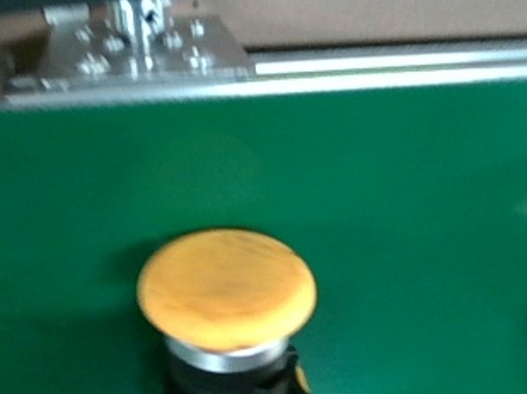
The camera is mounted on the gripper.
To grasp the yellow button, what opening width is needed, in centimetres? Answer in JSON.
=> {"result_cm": 3.0}
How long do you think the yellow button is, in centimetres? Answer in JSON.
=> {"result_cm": 4.2}
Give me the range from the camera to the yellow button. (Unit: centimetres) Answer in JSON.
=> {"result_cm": 15.3}
